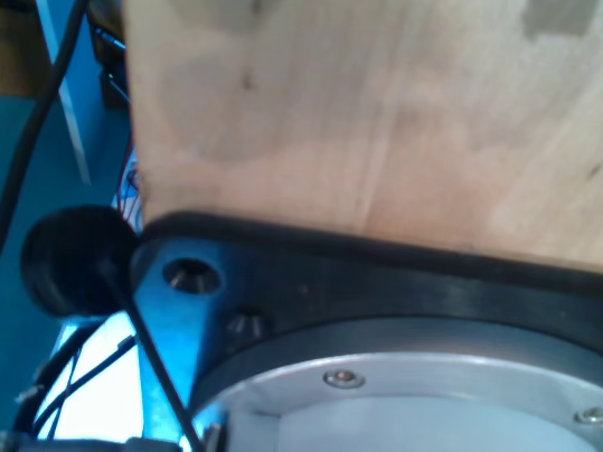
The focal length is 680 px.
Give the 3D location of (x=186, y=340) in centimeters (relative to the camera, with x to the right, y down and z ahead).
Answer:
(-2.6, 2.6, 15.6)

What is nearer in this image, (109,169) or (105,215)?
(105,215)

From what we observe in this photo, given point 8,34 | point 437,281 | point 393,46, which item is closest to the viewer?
point 393,46

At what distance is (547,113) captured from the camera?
4.23 inches

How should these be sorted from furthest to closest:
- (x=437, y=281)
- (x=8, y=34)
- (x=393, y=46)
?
(x=8, y=34) > (x=437, y=281) > (x=393, y=46)

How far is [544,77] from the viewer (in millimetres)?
103

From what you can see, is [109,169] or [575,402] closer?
[575,402]

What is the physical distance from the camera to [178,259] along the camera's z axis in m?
0.14

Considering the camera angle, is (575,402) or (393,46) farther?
(575,402)

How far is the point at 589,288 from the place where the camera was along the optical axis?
0.13m

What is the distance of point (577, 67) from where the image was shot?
0.331 feet

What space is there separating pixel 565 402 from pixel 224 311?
0.07 m

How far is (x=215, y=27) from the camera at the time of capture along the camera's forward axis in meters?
0.10

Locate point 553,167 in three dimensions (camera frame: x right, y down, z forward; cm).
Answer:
(4.2, -1.0, 11.5)

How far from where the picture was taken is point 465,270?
0.13 meters

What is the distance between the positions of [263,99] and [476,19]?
0.04m

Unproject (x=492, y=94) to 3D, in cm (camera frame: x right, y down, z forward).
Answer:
(3.0, -2.0, 10.6)

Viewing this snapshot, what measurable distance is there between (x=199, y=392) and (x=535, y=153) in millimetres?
89

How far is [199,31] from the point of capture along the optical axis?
0.337 feet

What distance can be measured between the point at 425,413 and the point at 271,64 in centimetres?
7.6

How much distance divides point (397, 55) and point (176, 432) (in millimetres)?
108

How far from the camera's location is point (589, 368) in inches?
5.34

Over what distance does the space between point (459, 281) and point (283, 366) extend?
3.9 centimetres
